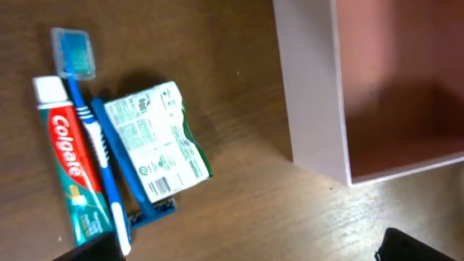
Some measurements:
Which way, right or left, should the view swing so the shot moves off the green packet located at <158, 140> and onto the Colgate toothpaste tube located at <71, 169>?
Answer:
left
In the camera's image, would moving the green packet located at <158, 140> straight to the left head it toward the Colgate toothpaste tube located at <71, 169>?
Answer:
yes
